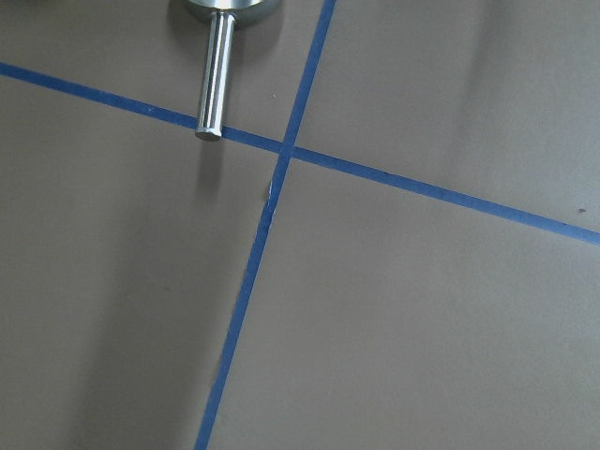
**what depth is point (352, 58) at
Use mm. Leave out the unit.**
368

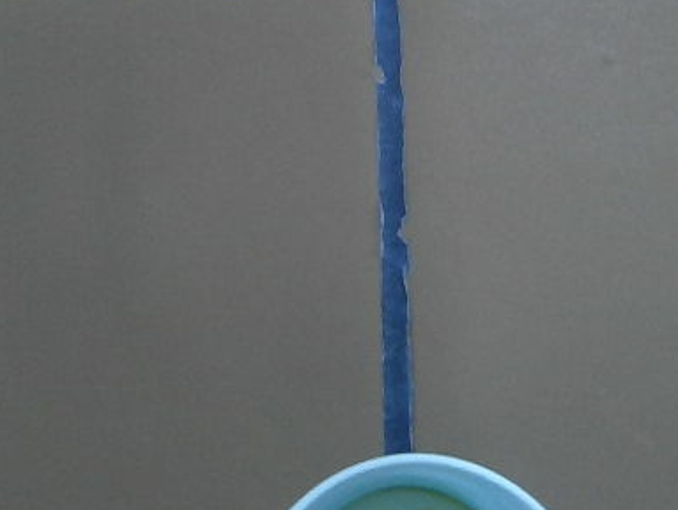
**what depth is point (583, 4) at
Use mm. Leave out the unit.**
294

